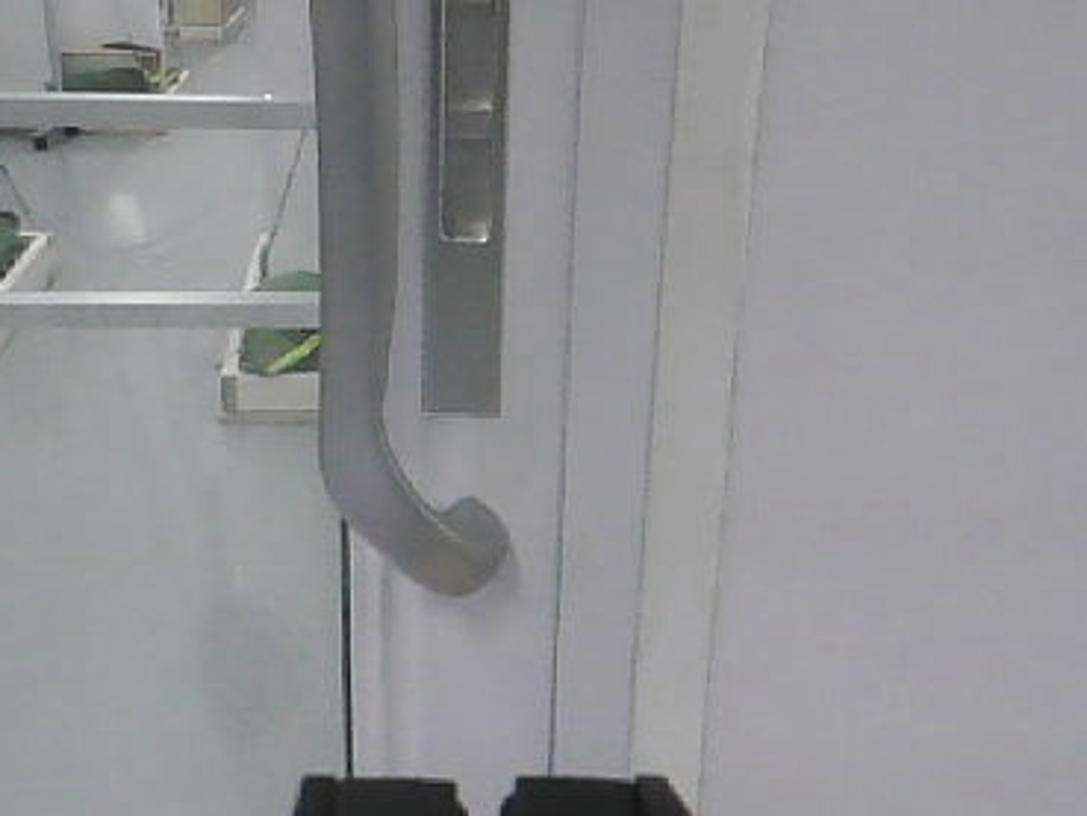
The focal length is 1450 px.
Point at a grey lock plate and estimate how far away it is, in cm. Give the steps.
Position in the image: (463, 131)
Edge pixels: (434, 125), (504, 126)
Span in pixels = √((504 − 434)² + (126 − 125)²) = 70 px
Actual span ≈ 2.3 cm
Depth = focal length × actual span ÷ span in pixels = 1450 × 2.3 ÷ 70 = 47.6 cm
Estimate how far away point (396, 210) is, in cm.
44.8
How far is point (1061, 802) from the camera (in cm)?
61.2
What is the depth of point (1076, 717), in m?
0.596
